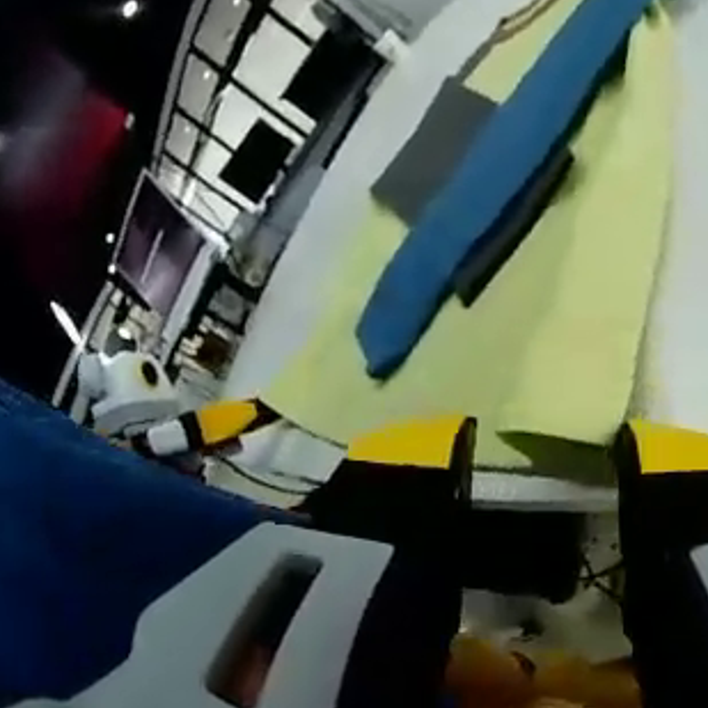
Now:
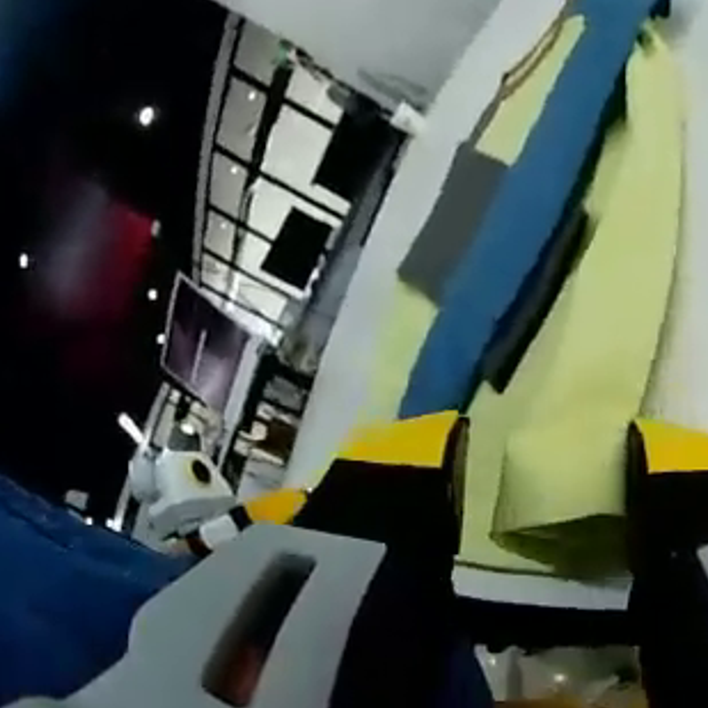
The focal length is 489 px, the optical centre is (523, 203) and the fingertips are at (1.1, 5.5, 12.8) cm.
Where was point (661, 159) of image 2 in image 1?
[657, 122]
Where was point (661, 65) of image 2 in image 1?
[664, 39]
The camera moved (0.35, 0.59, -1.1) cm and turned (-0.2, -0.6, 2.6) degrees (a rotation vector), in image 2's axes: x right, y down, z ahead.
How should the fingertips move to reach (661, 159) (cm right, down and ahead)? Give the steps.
Match in image 1: (657, 122)
Lens distortion: too large to triangulate
Estimated depth ≈ 18.4 cm
Right of the camera = (x - centre x) · depth / focal length = (661 - 523) · 18.4 / 489 = 5.2 cm
Down from the camera = (y - centre y) · depth / focal length = (159 - 203) · 18.4 / 489 = -1.7 cm
From the fingertips = (right, down, depth) - fingertips = (5.2, -1.7, 18.4) - (1.1, 5.5, 12.8) = (4.1, -7.2, 5.6) cm
If I closed now, would that point be between the fingertips? no
